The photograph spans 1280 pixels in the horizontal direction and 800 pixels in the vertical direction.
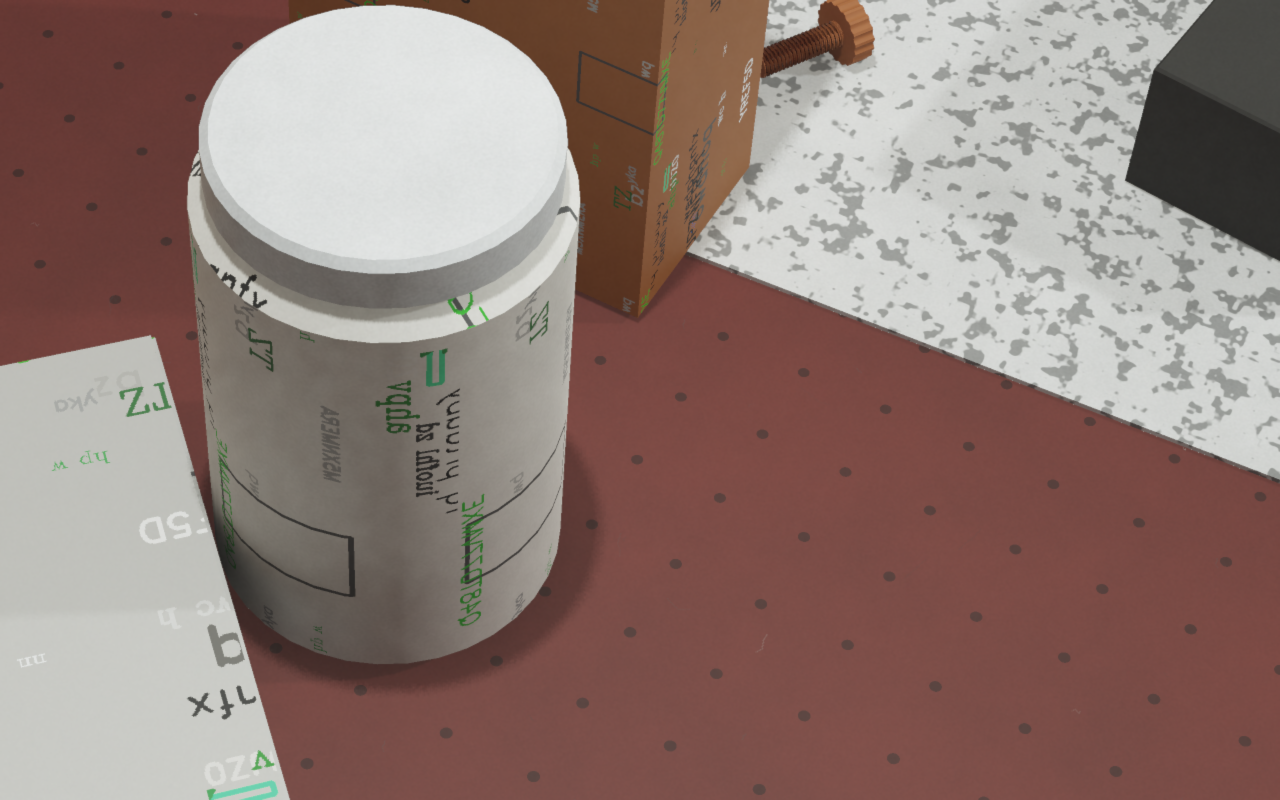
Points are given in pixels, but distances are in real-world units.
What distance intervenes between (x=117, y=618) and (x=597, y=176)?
0.17 m

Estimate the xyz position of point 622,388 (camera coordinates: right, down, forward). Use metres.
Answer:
(-0.005, -0.003, 0.806)

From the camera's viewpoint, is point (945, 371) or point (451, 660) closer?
point (451, 660)

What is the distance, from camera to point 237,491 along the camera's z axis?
0.71 meters

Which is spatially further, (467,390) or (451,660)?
(451,660)

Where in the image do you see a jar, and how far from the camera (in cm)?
(385, 329), 64.8 cm

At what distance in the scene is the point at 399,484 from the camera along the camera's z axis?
68.7cm

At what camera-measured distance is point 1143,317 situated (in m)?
0.83

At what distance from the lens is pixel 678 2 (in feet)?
2.42

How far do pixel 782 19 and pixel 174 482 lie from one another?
250 mm

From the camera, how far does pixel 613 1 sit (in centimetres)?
73.7

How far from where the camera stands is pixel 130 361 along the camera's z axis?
2.498 ft

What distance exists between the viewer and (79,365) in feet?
2.49

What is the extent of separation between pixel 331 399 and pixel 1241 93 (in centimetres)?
28.4

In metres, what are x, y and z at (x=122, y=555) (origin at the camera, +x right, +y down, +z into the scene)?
(-0.120, 0.036, 0.725)

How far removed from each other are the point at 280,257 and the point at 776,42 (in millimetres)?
263

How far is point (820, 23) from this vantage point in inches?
34.70

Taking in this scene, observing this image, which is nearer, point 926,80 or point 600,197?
point 600,197
